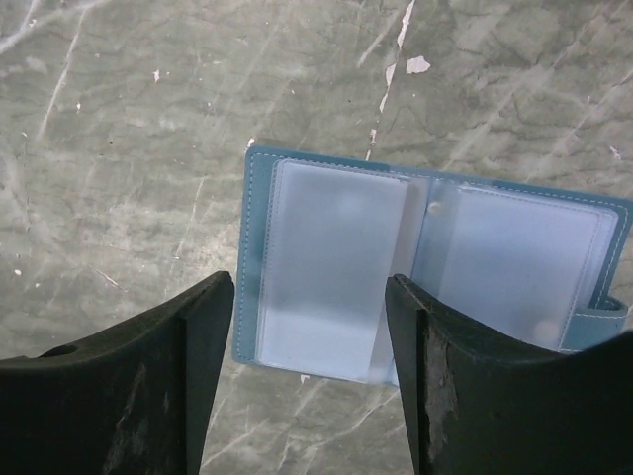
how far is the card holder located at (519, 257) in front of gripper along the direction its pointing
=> 0.015 metres
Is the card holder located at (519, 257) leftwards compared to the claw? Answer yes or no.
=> no
